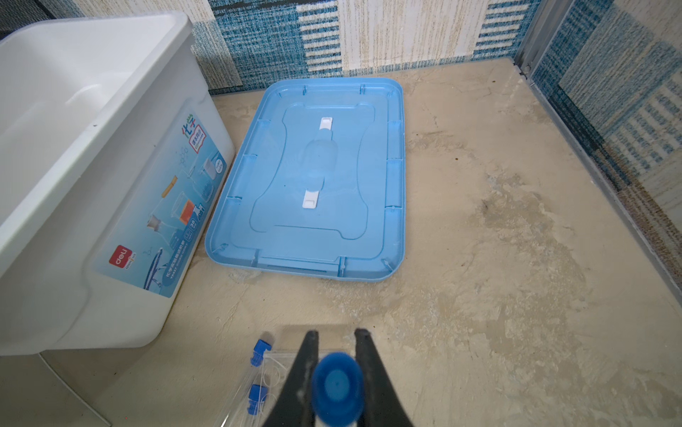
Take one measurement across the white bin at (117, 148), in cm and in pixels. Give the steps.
Physical span ≈ 33.0 cm
Opposite edges: (117, 18), (117, 346)
Span in pixels = 346 − 18 = 328 px
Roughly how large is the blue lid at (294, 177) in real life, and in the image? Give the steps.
Physical span ≈ 25.0 cm
Opposite edges: (229, 176), (404, 180)
Span in pixels = √((404 − 229)² + (180 − 176)²) = 175 px
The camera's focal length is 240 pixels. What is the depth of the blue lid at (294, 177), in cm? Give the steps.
Depth = focal length × physical span ÷ span in pixels = 240 × 25.0 ÷ 175 = 34.3 cm
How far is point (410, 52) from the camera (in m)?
0.464
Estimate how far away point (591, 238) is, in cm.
27.0
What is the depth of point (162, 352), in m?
0.259
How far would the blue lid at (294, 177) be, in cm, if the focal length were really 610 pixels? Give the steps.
Depth = focal length × physical span ÷ span in pixels = 610 × 25.0 ÷ 175 = 87.1 cm
